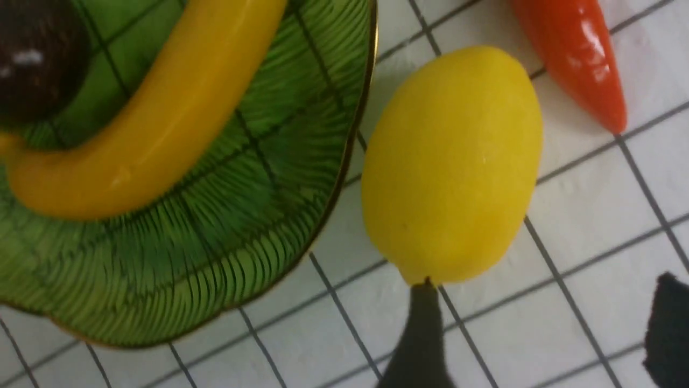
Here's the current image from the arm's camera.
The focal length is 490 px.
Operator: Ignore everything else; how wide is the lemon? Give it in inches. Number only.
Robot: 2.5
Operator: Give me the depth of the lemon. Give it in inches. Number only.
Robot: 6.6
